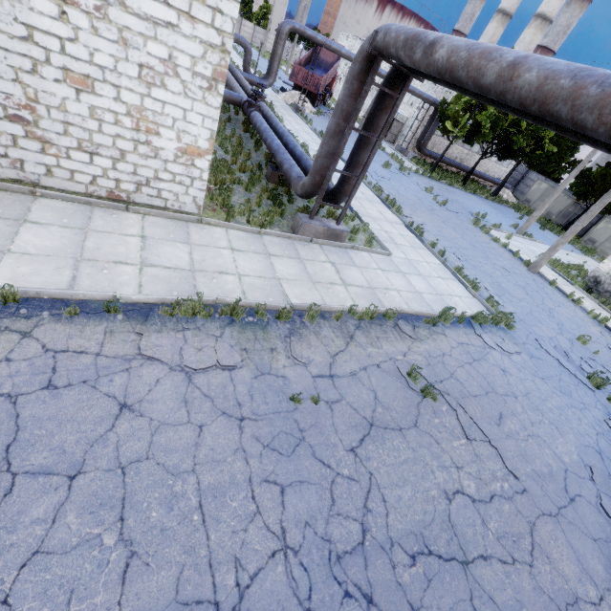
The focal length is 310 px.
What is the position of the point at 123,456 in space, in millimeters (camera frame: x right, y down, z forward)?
(-2199, 1830, 3696)

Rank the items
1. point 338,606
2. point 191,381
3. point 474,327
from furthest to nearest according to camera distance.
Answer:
point 474,327, point 191,381, point 338,606

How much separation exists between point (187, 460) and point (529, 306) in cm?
1438

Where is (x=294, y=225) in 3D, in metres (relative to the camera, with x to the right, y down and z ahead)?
(-0.33, -2.50, 9.54)

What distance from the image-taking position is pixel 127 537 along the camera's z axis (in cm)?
319

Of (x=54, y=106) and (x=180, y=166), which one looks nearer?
(x=54, y=106)

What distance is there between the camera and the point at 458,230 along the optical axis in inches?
701

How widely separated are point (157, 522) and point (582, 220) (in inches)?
810

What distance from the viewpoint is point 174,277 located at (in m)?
6.24

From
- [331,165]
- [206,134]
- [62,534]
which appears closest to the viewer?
[62,534]

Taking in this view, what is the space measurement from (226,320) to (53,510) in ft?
11.3

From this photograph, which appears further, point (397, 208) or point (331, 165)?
point (397, 208)

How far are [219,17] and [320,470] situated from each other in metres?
8.19

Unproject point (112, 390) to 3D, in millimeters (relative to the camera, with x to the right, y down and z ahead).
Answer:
(-2653, 1171, 4197)

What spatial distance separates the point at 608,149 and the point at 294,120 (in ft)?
77.7

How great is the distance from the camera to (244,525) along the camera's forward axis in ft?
12.0

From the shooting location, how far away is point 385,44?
6427 millimetres

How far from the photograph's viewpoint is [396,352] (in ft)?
23.7

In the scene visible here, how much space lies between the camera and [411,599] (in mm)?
3745

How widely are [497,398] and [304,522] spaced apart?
5.85 metres

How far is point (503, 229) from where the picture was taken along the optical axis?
2316cm

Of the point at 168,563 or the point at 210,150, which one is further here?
the point at 210,150

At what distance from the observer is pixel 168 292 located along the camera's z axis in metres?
5.90
